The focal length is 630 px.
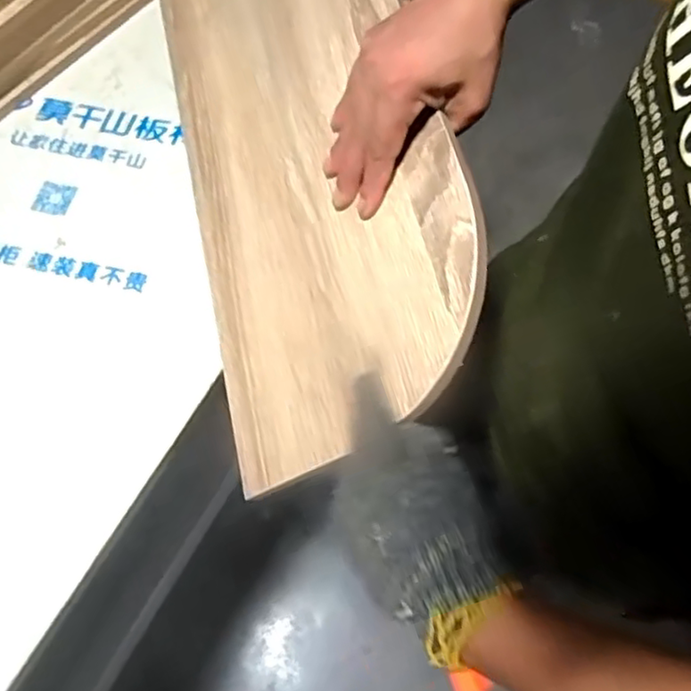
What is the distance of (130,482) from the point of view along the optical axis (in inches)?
18.57

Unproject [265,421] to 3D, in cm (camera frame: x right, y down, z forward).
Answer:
(-6.0, 5.6, 46.3)

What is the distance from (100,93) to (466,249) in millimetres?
445

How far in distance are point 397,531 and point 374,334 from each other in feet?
0.483

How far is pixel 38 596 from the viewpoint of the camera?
445 mm

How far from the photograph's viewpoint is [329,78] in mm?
489

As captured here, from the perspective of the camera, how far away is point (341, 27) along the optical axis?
1.591ft

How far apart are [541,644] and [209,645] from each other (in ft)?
3.405

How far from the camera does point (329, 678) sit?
3.714ft

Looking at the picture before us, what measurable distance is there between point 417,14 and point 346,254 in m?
0.153

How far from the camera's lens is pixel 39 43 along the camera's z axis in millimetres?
608

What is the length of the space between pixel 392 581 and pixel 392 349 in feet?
0.482

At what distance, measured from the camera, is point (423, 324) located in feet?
1.267

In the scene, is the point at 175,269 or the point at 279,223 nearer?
the point at 279,223

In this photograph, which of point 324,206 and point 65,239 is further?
point 65,239

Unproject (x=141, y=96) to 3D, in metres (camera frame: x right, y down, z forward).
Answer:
(-0.205, -0.247, 0.635)

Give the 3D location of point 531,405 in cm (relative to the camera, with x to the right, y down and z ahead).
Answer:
(12.5, 4.1, 43.0)

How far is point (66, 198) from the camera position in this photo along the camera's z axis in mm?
580

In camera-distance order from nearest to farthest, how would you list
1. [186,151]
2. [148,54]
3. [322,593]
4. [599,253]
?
[599,253]
[186,151]
[148,54]
[322,593]

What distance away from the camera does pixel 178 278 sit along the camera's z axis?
55.3 cm

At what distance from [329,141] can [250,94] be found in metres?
0.119

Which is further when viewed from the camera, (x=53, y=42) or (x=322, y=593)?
(x=322, y=593)

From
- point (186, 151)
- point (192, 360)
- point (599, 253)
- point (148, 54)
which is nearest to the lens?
point (599, 253)
